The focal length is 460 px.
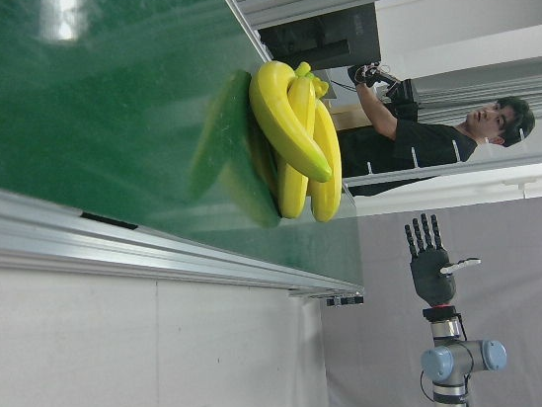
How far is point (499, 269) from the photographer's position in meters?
1.58

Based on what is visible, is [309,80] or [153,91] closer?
[153,91]

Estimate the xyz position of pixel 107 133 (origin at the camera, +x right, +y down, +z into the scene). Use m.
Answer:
(-0.079, -0.034, 0.219)

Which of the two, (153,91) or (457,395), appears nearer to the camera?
(153,91)

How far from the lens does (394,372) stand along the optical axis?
163.1cm

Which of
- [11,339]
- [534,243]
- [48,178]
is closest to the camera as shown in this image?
[48,178]

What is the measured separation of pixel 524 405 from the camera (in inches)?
58.53

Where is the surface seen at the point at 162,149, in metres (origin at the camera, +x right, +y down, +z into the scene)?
(-0.065, -0.032, 0.273)

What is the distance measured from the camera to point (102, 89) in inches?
8.64

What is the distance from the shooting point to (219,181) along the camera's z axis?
365 millimetres

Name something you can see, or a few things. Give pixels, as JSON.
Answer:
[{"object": "person", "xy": [421, 138]}]

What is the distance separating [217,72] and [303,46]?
100.9cm

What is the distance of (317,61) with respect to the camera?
4.354ft

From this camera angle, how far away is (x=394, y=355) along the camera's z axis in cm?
164.1

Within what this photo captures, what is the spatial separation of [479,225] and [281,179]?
4.349 feet

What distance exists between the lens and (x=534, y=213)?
62.24 inches

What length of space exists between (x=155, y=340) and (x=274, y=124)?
0.35m

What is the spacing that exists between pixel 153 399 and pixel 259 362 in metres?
0.45
